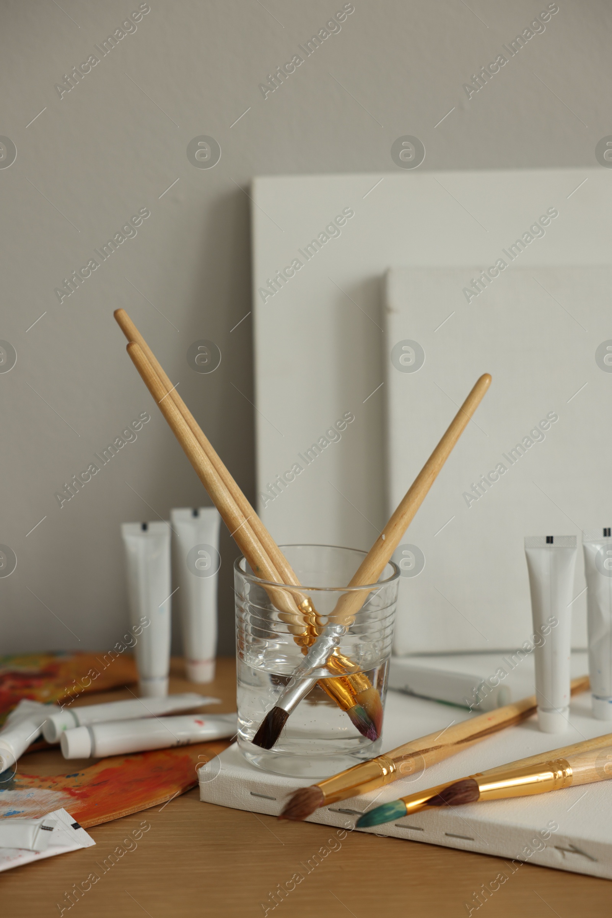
> Measure the width of the brown bristle brush near <243, 522> from the image. Use inches. Digits only.
0.4
> What's the actual width across the clear drinking glass near <284, 652> in inches? Digits only.
2.4
> How long is the brown bristle brush near <243, 522> in actual size in inches? Digits only.
8.1
